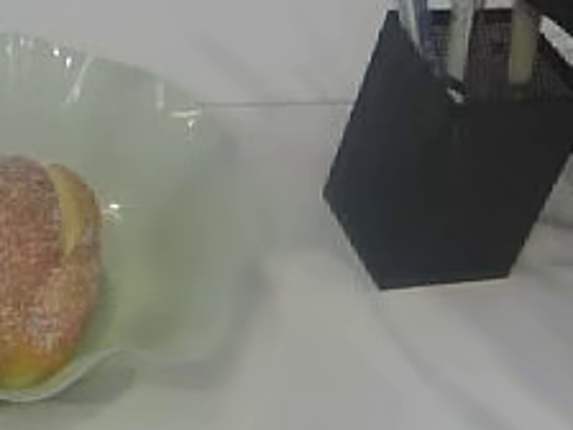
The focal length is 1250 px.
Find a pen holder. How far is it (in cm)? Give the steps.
Location: (443, 170)
Edges: (404, 286), (508, 13)
Apparent size = √((508 - 404)² + (286 - 13)²) = 292 px
True size ≈ 13.4 cm
Depth = focal length · true size / apparent size = 1250 · 13.4 / 292 = 57.4 cm
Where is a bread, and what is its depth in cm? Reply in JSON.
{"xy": [24, 272], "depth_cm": 48.2}
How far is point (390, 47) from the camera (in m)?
0.568
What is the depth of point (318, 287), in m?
0.585
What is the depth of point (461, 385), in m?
0.551
